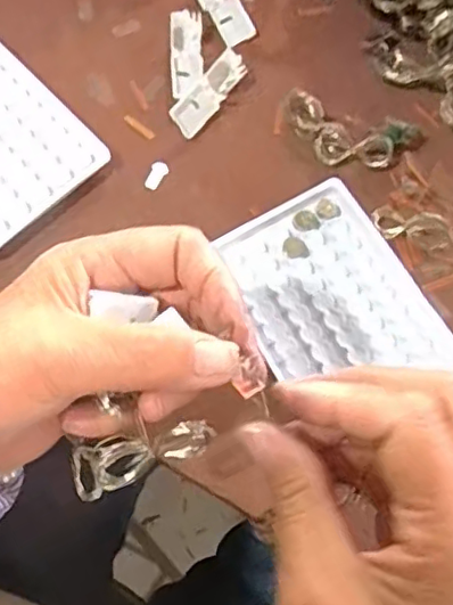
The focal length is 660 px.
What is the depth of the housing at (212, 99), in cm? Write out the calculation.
Edges: (242, 57), (176, 126)
Physical size: about 5.6 cm
Size in the image = sqrt((242 - 176)^2 + (126 - 57)^2) = 95 px
Distance from the camera = focal length * physical size / size in the image = 660 * 5.6 / 95 = 38.9 cm
